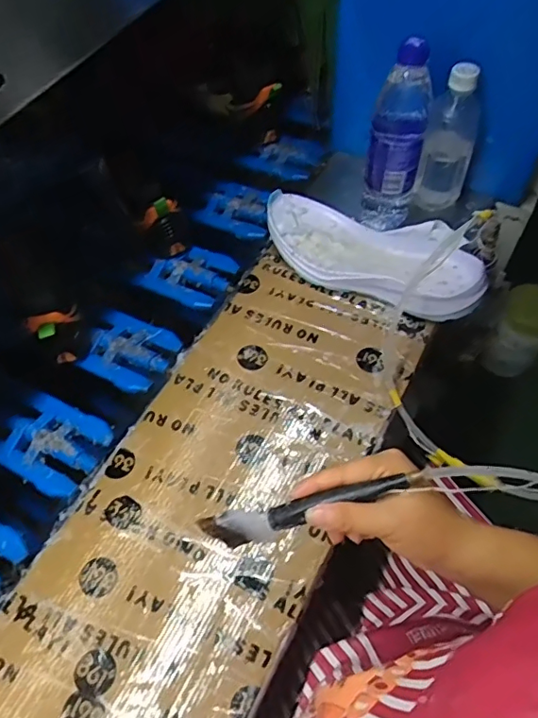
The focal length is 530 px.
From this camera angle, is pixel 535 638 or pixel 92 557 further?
pixel 92 557

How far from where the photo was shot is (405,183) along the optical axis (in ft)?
2.179

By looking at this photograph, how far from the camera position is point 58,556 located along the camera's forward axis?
1.639 ft

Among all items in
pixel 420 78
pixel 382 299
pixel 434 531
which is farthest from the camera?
pixel 382 299

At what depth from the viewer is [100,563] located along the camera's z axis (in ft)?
1.615

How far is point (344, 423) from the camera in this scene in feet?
1.849

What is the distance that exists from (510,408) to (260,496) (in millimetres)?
516

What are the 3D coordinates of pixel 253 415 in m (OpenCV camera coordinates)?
(-0.017, 0.060, 0.572)

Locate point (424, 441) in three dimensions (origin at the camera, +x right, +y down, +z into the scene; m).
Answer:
(0.166, 0.088, 0.573)

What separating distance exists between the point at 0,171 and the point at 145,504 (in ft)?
2.202

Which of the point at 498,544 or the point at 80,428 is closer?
the point at 498,544

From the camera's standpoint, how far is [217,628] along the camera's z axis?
46.2 cm

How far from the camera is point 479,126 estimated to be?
2.219 feet

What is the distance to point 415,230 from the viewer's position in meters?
0.688

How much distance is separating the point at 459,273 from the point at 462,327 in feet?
0.399

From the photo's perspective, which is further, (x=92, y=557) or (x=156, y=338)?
(x=156, y=338)

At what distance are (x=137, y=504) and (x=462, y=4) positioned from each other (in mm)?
635

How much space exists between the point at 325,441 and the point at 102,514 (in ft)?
0.758

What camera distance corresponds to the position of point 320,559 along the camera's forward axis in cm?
48.6

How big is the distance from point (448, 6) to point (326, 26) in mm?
194

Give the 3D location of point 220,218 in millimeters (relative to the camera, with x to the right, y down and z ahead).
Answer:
(-73, -209, 799)

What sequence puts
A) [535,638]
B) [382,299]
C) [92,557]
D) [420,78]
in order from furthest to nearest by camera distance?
[382,299] → [420,78] → [92,557] → [535,638]

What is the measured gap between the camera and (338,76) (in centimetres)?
72.9
